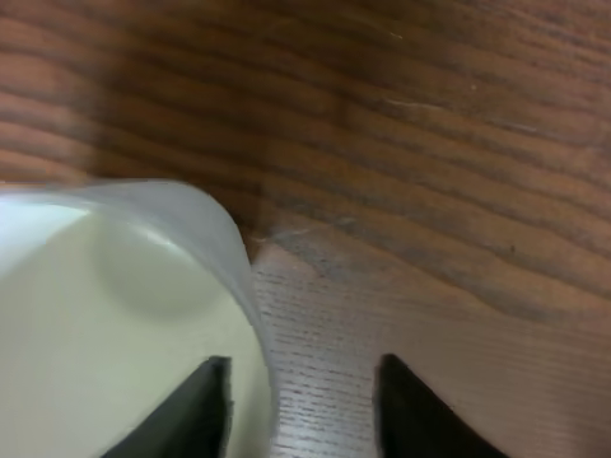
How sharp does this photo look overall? Rather soft and blurry.
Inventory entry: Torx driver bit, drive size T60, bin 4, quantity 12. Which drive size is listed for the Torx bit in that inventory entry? T60
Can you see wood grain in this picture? Yes, brown wood grain.
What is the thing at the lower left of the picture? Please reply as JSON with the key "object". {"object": "a pale, smooth, rounded object that looks like a cup"}
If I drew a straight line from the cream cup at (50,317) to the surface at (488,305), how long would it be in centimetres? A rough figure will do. about 16 cm
